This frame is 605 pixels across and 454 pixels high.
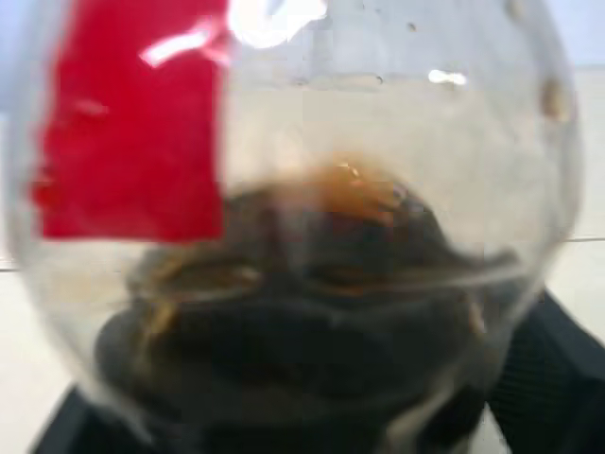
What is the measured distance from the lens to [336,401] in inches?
2.48

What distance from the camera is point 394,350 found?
71 millimetres

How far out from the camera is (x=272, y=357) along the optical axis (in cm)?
6.6

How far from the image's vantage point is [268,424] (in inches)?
2.37

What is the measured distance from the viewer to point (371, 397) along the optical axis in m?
0.07

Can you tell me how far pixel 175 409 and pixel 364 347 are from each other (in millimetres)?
35

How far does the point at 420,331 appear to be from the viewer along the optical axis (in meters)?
0.07

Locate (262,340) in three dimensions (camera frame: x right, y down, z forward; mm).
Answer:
(-7, 20, 67)

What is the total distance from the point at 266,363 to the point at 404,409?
2.6cm

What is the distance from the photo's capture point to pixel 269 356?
66 mm

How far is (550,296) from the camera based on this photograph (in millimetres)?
75

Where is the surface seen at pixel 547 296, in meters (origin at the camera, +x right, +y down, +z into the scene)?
(0.050, 0.014, 0.075)

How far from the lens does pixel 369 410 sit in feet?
0.21

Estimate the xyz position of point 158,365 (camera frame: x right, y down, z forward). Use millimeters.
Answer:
(-25, 24, 64)

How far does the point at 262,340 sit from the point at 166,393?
0.060 ft

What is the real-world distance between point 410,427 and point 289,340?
0.03 meters

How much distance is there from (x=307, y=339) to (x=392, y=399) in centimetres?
1.8

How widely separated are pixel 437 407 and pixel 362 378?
0.02 m
